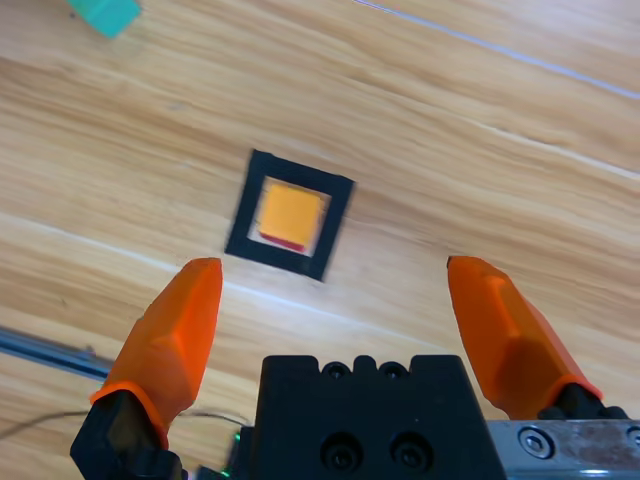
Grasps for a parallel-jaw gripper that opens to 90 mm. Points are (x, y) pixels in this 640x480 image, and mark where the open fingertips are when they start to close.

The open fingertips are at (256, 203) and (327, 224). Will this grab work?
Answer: Yes

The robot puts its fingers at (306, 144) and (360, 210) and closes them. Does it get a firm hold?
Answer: No

